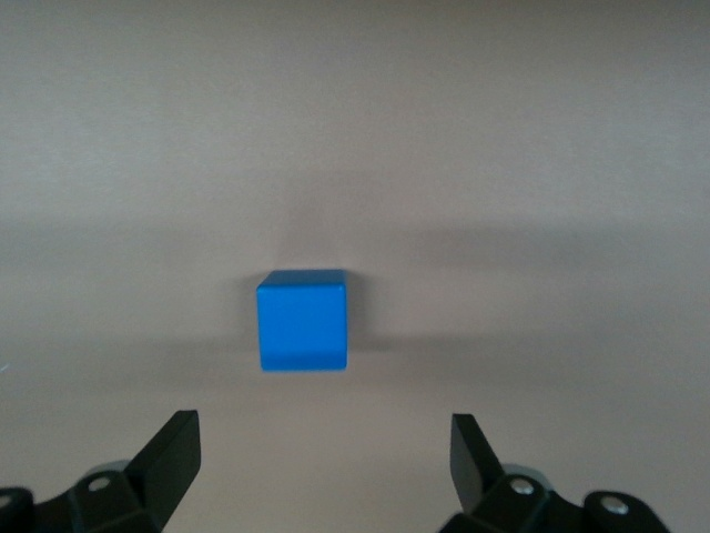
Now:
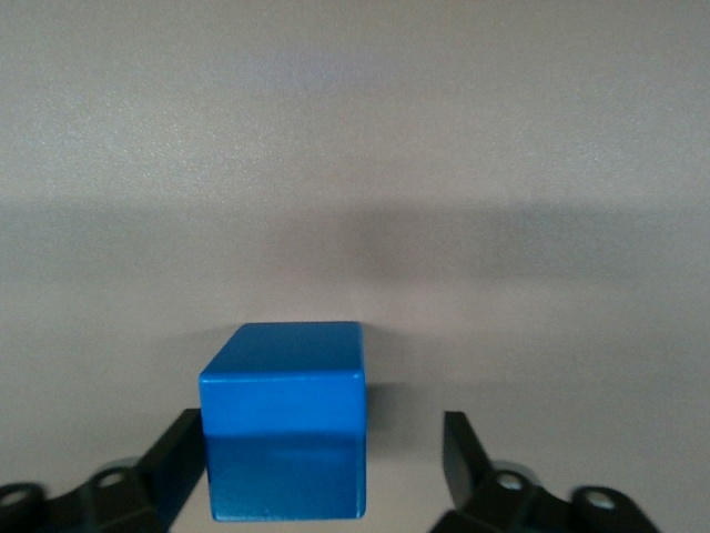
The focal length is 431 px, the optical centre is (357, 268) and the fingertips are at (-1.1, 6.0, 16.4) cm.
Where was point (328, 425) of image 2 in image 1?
[325, 315]
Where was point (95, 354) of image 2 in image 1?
[178, 290]
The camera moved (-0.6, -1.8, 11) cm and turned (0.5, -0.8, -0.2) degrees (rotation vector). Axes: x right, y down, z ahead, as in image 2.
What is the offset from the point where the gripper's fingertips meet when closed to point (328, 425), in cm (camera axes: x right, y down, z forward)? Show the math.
In image 1: (325, 315)
Lens distortion: small
With the camera's turn undone = (325, 315) rotated by (-0.5, 0.8, 0.2) degrees = (331, 319)
Disparity in y = 319 - 425 = -106 px
Pixels from centre = 319 - 268 = 51 px
Depth = (focal length · move down - pixels from centre · move ahead) / disparity = (431 · (-1.8) - 51 · 11) / (-106) = (-775.8 - 561) / (-106) = -1336.8 / (-106) = 12.6 cm
Right of the camera = (x - centre x) · depth / focal length = (328 - 357) · 12.6 / 431 = -0.8 cm
Down from the camera = (y - centre y) · depth / focal length = (425 - 268) · 12.6 / 431 = 4.6 cm
Offset = (right, down, depth) - fingertips = (-0.8, 4.6, 12.6) - (-1.1, 6.0, 16.4) = (0.3, -1.4, -3.8) cm
Between the fingers? maybe
